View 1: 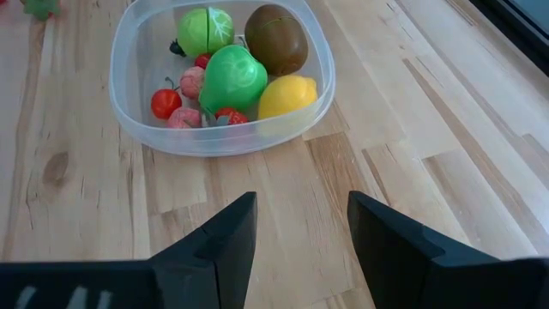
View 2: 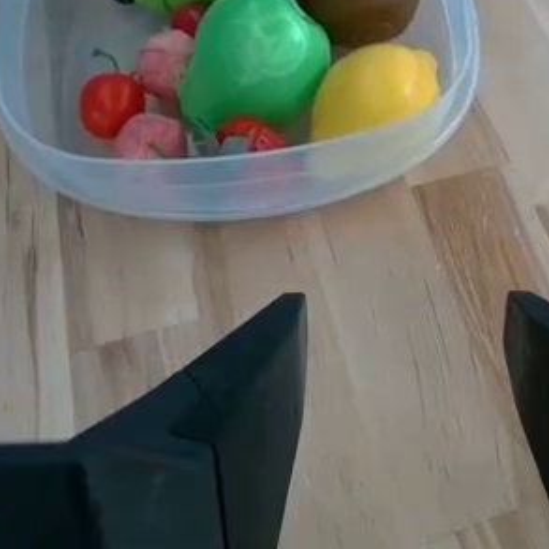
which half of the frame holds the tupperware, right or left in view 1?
left
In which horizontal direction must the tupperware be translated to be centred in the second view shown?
right
